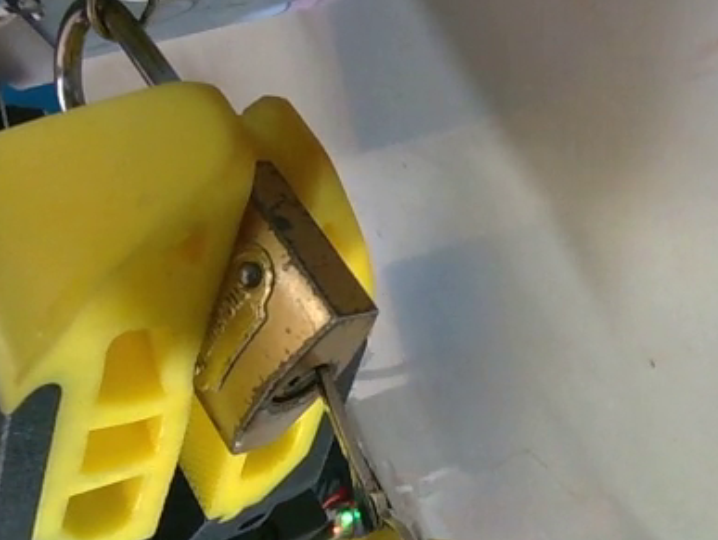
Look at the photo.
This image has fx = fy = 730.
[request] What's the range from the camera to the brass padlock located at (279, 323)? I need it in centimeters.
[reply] 8.5 centimeters
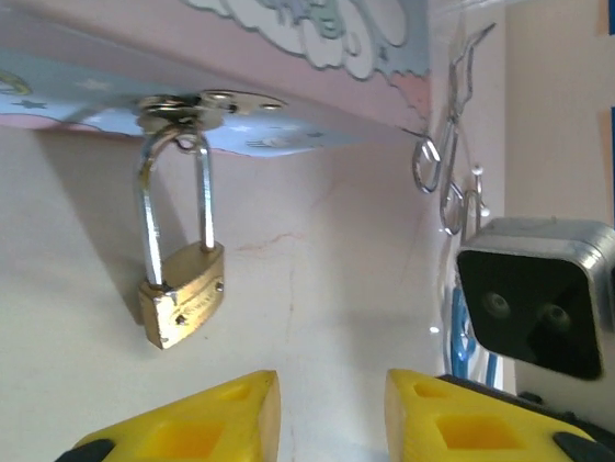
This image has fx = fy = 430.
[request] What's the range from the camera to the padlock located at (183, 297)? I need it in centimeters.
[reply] 13.5 centimeters
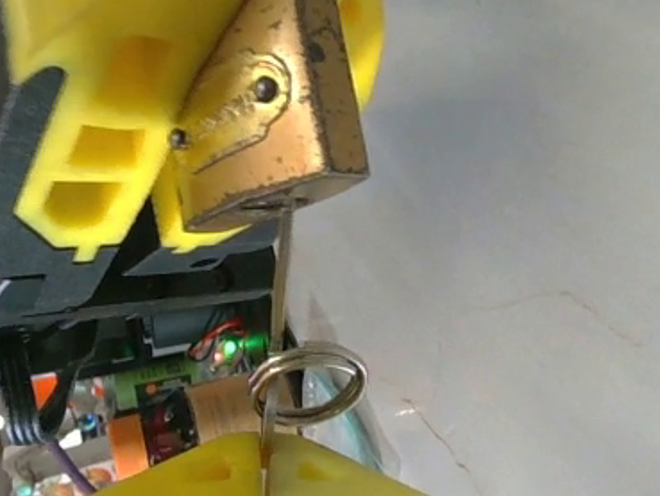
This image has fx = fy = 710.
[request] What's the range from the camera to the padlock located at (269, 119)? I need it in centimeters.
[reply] 8.2 centimeters
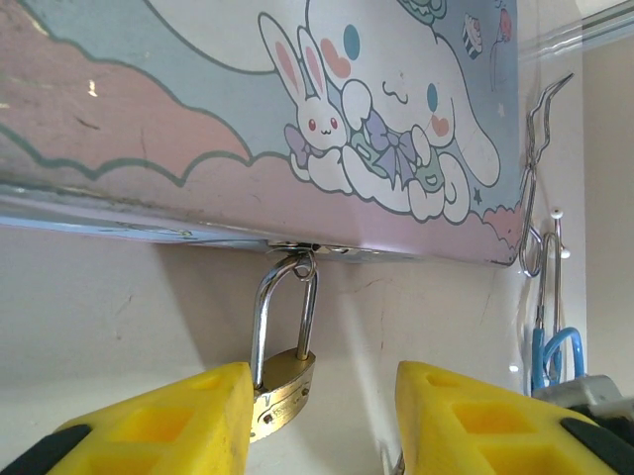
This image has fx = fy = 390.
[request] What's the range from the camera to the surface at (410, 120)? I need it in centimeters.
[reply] 10.3 centimeters
